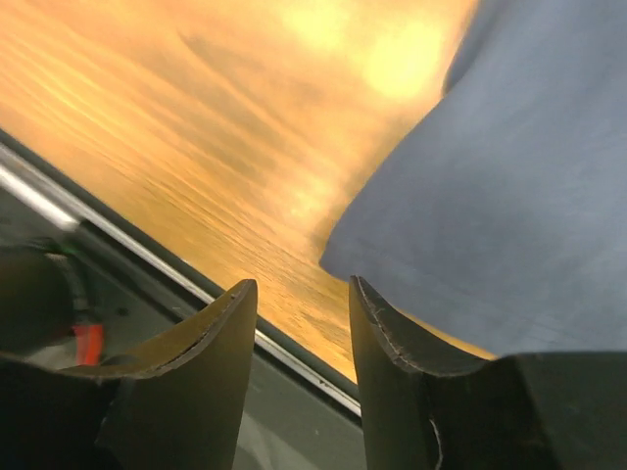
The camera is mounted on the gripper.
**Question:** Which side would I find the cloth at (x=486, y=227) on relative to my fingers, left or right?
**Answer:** The cloth at (x=486, y=227)? right.

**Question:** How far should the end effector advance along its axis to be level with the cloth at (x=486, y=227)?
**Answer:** About 0.04 metres.

